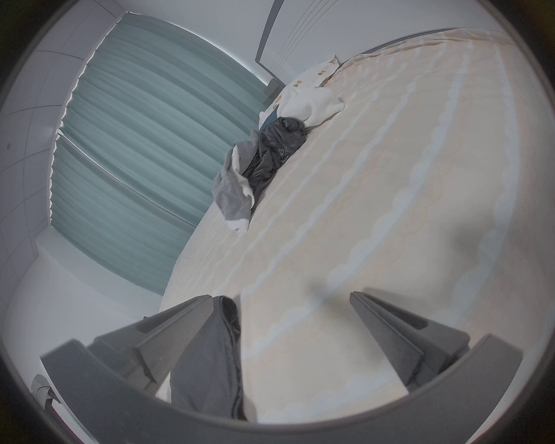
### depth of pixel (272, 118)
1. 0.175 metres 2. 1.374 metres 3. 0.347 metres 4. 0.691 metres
3

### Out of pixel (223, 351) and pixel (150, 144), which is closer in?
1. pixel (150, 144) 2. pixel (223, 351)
2

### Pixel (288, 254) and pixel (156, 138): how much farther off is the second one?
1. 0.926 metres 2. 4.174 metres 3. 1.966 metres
1

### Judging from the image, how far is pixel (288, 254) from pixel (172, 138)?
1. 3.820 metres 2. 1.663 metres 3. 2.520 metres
2

